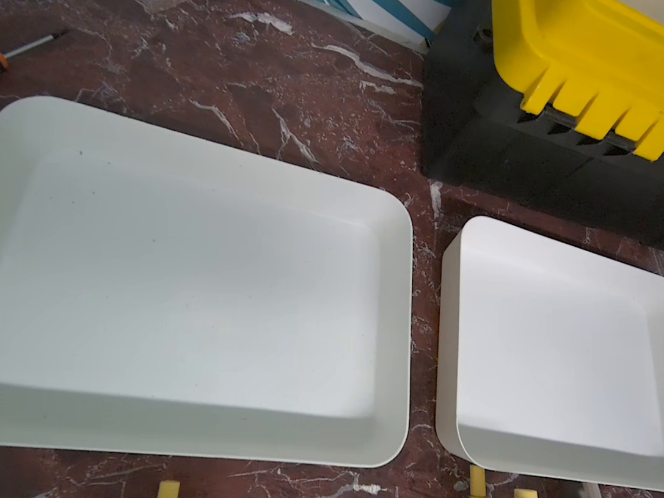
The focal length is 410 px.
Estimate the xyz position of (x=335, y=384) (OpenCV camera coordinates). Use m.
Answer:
(0.003, 0.094, 0.296)

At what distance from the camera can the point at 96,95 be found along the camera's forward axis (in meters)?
0.32

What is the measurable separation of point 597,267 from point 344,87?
290 mm

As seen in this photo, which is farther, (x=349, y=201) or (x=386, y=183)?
(x=386, y=183)

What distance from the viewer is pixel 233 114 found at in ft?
1.16

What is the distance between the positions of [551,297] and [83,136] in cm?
40.6

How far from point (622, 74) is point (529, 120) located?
57 mm

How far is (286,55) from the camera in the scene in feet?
1.29

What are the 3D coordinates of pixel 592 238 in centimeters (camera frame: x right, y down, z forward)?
(28.7, -1.0, 43.7)

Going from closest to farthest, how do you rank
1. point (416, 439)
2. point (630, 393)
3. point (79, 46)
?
point (416, 439)
point (79, 46)
point (630, 393)

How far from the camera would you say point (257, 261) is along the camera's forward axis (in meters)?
0.31

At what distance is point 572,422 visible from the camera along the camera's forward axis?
34.4 cm

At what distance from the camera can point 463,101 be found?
0.32 m

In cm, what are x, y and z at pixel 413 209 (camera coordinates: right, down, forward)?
(7.5, -3.2, 37.6)

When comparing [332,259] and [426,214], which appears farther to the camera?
[426,214]

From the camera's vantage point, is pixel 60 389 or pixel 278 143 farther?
pixel 278 143

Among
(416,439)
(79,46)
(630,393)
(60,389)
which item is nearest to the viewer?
(60,389)

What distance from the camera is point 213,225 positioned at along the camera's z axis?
0.31 meters

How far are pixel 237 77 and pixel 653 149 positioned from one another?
1.071ft

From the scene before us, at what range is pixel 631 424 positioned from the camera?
0.36 m

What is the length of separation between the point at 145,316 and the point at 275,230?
0.11 m

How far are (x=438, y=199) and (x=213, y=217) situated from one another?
205 mm

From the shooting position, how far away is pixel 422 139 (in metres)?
0.41
